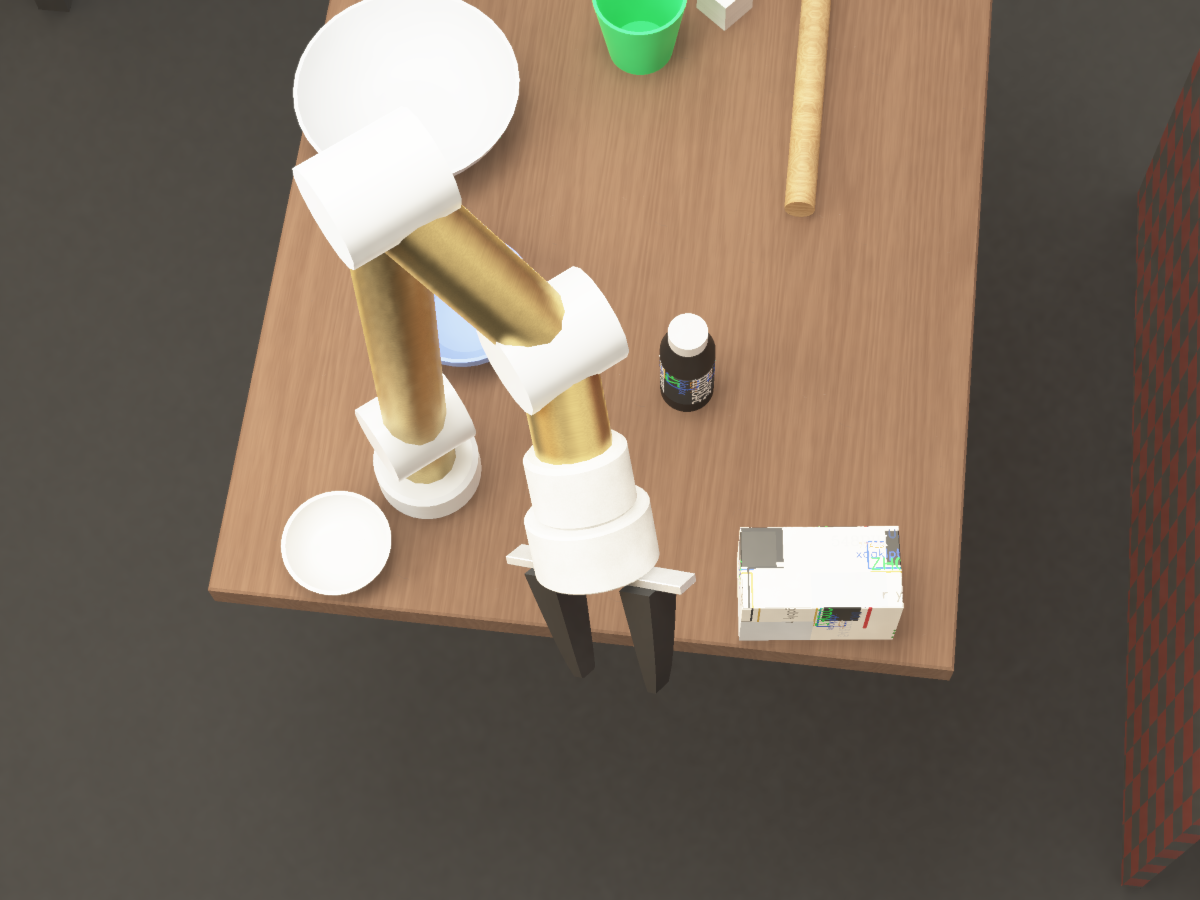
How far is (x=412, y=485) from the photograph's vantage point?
5.028ft

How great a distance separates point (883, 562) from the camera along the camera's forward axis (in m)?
1.451

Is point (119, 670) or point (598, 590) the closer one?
point (598, 590)

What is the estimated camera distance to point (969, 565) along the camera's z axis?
223.5 centimetres

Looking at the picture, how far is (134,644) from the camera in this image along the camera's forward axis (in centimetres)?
223.1

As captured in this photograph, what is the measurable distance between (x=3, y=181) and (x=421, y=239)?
5.089ft

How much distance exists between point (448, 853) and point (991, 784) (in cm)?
58.4

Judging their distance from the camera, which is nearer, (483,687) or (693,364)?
(693,364)

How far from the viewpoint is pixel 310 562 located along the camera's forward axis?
5.064 ft

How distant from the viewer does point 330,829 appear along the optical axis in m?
2.145

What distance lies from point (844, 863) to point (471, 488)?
782 mm

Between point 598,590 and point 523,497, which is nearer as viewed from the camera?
point 598,590

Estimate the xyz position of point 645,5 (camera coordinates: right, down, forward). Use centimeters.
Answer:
(3.9, -37.9, 170.7)

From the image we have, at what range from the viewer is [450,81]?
1705 millimetres

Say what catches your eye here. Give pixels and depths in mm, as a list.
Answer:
- box [819, 583]: 1447 mm
- cup [640, 45]: 1651 mm

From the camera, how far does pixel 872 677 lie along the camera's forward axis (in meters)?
2.189

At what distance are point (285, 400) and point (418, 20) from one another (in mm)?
352

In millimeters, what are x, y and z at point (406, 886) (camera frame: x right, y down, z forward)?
(-205, 462, 2119)
